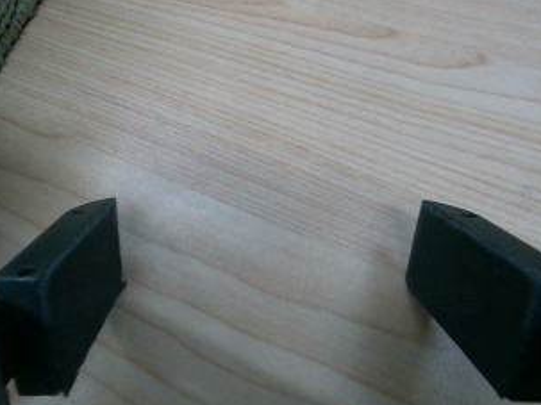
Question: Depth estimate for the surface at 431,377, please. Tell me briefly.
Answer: About 9.6 centimetres.

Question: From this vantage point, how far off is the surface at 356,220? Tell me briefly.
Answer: Depth: 11.4 centimetres.

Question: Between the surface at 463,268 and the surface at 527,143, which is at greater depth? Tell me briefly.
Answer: The surface at 527,143, I'd say.

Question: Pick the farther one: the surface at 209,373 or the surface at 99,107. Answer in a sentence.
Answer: The surface at 99,107 lies farther out.

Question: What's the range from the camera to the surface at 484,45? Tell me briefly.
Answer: Close to 15.4 centimetres.

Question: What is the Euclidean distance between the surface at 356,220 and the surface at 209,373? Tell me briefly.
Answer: Around 5.7 centimetres.

